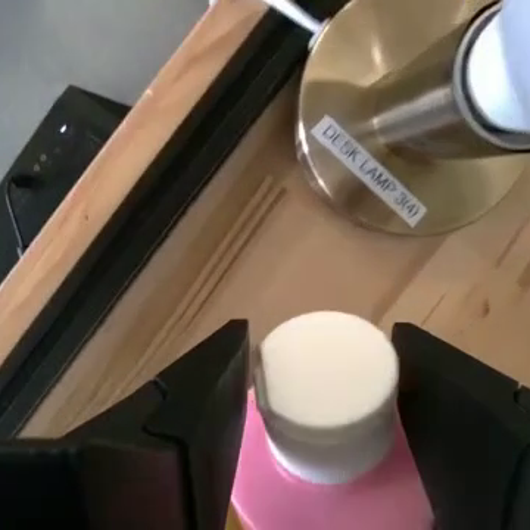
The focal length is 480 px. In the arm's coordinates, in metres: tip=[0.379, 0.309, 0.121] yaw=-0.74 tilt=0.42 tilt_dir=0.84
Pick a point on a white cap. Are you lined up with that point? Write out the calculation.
White cap: at (327, 376)
Where the gripper would land: (324, 351)
Offset right in the image ≈ -0.001 m
Offset up in the image ≈ -0.002 m
Image right, in the arm's axes = (cos(yaw), sin(yaw)) = (cos(-0.74), sin(-0.74)) = (0.738, -0.674)
Image up, in the arm's axes = (-sin(yaw), cos(yaw)) = (0.674, 0.738)
Move = offset right · image right + offset up · image up = -0.001 · (0.738, -0.674) + (-0.002) · (0.674, 0.738) = (-0.002, -0.001) m
Target = tip + move = (0.379, 0.309) + (-0.002, -0.001) = (0.377, 0.308) m
Length of the move = √((-0.002)² + (-0.001)²) = 0.002 m
Lined up (within 0.02 m)? 0.002 < 0.02, so yes
